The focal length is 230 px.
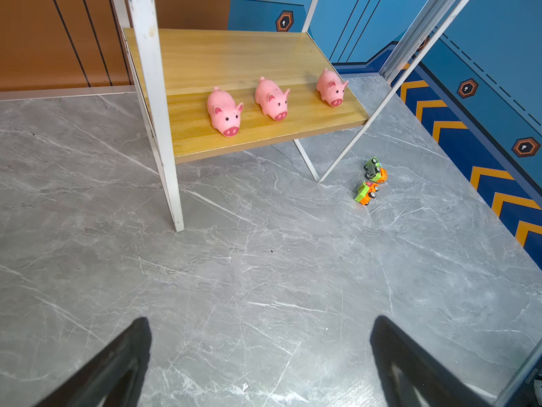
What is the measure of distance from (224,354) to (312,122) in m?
0.302

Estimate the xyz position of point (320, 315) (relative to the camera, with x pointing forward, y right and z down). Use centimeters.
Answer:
(35.5, 7.5, 16.0)

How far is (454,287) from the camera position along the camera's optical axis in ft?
1.495

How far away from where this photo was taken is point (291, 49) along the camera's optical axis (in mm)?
361

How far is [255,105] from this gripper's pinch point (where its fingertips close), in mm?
247

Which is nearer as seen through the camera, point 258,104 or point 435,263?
point 258,104

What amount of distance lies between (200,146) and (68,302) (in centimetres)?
24.6

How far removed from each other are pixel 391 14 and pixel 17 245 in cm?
90.6

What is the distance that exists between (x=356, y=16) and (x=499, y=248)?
0.623 m

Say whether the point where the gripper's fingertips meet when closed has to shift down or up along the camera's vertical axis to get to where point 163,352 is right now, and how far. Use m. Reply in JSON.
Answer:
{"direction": "down", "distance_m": 0.122}

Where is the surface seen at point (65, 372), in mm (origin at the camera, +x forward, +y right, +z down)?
(245, -226, 173)

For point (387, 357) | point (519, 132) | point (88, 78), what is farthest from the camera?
point (519, 132)

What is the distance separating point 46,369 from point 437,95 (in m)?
0.997

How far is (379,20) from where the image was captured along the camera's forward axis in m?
0.624

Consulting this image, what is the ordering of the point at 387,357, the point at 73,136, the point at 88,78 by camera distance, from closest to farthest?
1. the point at 387,357
2. the point at 73,136
3. the point at 88,78

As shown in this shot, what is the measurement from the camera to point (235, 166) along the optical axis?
42.9cm

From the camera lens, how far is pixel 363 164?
21.19 inches

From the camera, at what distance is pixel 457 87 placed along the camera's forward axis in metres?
0.658

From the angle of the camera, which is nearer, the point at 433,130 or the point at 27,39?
the point at 27,39

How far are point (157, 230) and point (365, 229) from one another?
0.374 m

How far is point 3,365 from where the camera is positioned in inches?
9.16

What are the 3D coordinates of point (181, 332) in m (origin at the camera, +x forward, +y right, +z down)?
(0.293, -0.116, 0.155)

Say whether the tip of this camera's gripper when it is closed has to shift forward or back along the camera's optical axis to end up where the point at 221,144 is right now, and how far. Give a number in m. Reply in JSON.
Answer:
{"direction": "forward", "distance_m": 0.143}

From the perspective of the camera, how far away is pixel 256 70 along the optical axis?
1.022 ft

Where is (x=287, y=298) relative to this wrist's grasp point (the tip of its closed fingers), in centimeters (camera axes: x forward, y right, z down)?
(25.6, 2.9, 8.6)

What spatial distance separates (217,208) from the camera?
1.253ft
